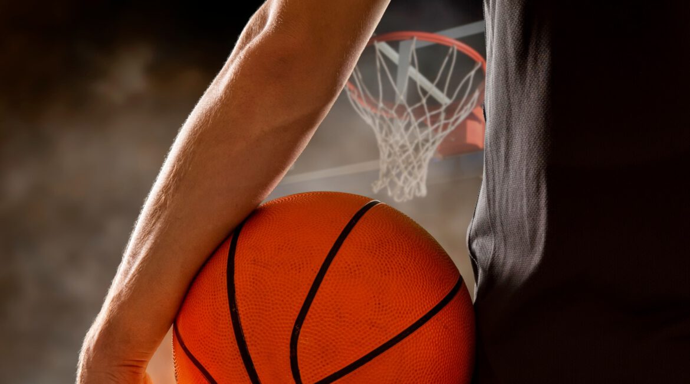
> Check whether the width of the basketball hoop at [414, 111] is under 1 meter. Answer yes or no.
yes
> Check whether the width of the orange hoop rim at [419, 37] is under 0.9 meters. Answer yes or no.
yes
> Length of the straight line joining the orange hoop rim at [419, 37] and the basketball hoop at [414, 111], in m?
0.51
